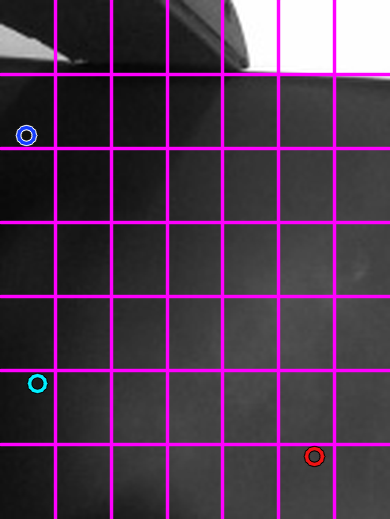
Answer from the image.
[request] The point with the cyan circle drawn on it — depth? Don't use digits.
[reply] nine centimetres
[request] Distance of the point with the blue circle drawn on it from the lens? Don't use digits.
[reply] eight centimetres
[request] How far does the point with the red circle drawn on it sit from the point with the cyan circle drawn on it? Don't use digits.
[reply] four centimetres
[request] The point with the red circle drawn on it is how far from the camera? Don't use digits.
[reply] eight centimetres
